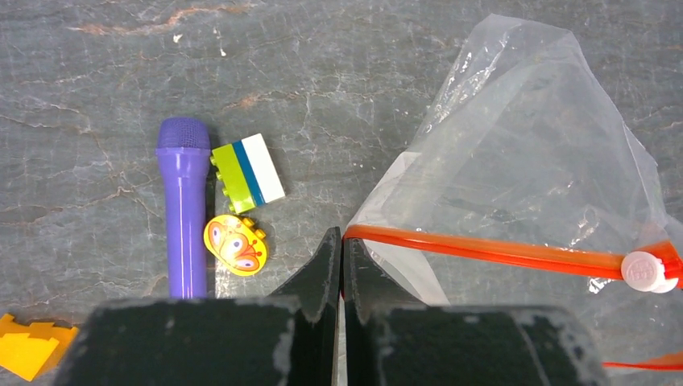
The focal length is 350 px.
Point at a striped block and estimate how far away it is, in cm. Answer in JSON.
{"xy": [247, 174], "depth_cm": 32.3}
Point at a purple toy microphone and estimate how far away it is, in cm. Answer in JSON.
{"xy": [184, 149], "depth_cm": 30.3}
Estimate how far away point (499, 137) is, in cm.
39.6
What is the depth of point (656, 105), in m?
0.42
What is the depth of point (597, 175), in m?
0.41
